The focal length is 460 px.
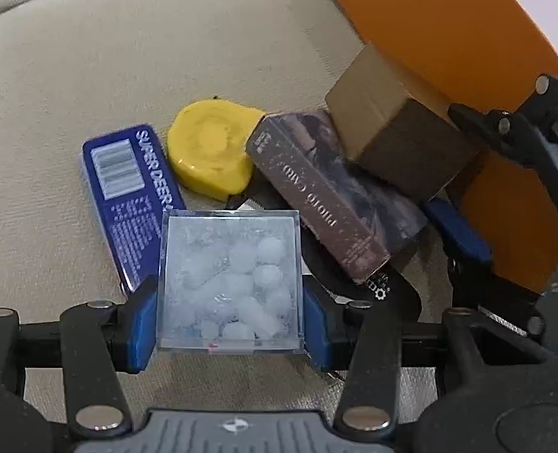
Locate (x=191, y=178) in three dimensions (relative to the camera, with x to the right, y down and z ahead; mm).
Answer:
(-43, -24, 222)

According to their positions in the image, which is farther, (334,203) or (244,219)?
(334,203)

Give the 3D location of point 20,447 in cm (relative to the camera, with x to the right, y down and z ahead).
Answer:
(-3.5, 3.2, 5.0)

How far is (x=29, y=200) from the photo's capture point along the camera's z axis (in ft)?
0.703

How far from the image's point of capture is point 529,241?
0.210 metres

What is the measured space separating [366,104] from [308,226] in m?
0.067

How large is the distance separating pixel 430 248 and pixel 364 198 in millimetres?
61

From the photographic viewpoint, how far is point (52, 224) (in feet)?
0.694

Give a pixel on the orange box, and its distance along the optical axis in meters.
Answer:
[434, 15], 0.224 meters

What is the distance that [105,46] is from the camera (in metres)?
0.269

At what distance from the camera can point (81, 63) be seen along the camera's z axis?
260mm

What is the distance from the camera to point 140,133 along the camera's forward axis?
224 millimetres

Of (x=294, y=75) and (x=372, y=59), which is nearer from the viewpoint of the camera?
(x=372, y=59)

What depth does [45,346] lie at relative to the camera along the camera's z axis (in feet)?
0.286

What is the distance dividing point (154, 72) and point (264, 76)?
0.228 ft

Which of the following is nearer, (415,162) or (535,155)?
(535,155)

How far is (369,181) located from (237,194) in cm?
6.7

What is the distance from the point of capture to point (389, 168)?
0.728 ft
